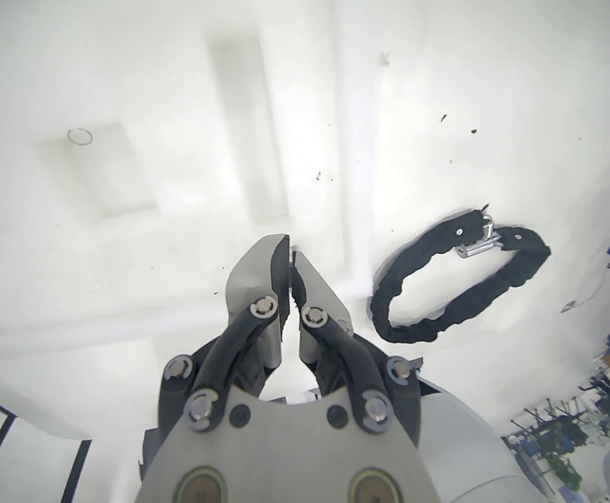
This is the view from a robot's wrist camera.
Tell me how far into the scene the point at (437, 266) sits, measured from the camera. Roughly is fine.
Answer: Roughly 27 cm.
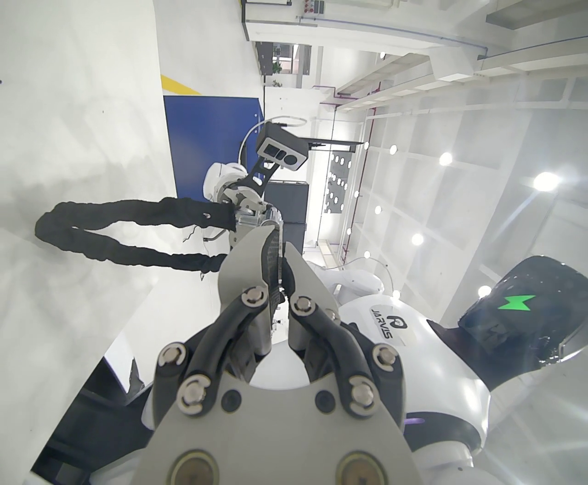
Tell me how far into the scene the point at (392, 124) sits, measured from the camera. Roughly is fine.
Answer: Roughly 571 cm.
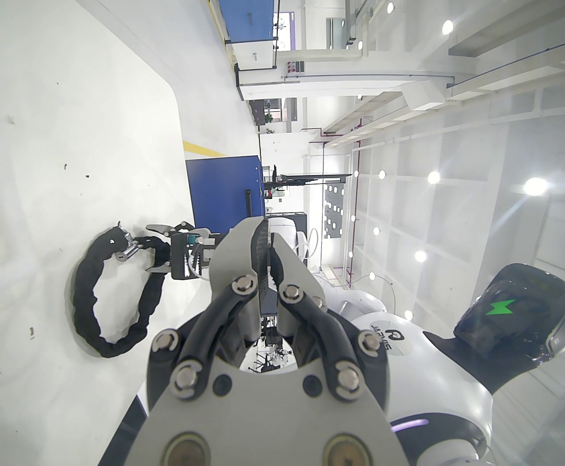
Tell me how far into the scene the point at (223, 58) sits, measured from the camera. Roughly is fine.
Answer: Roughly 391 cm.
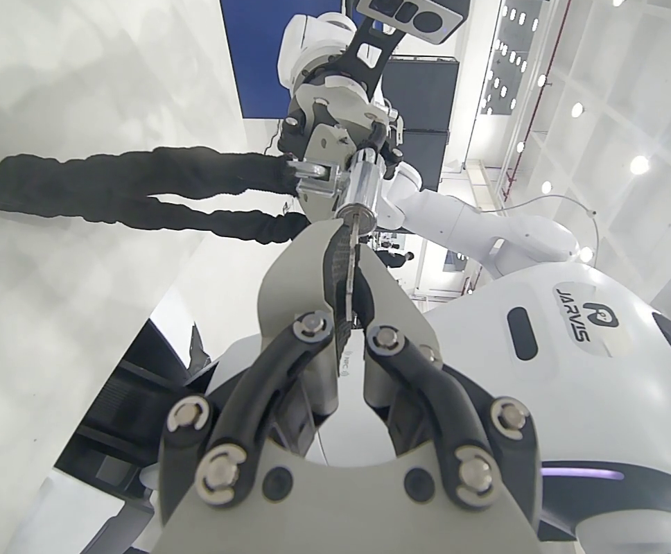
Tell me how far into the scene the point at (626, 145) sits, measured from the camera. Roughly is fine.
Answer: Roughly 398 cm.
